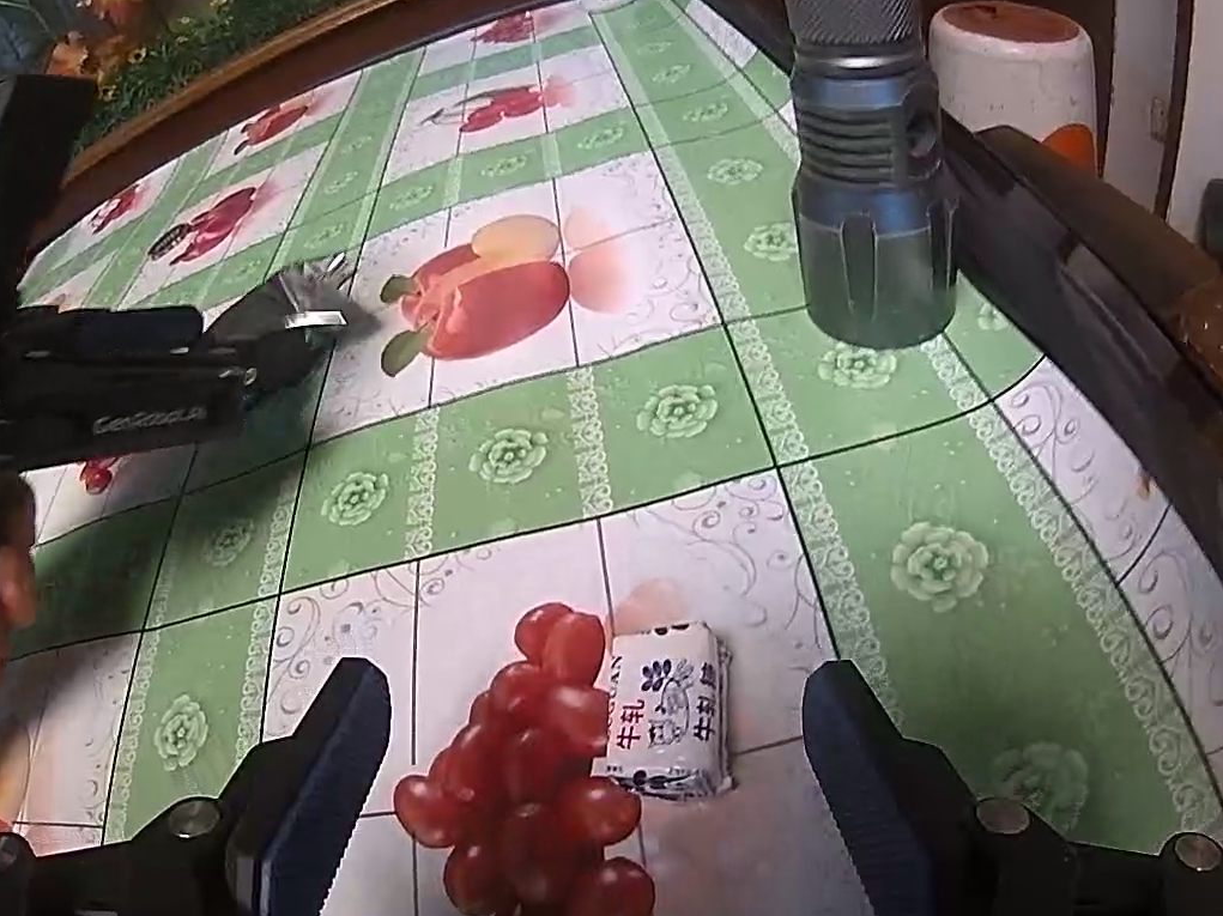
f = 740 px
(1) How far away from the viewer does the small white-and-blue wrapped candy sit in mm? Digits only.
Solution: 132
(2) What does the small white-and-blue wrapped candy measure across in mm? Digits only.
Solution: 22
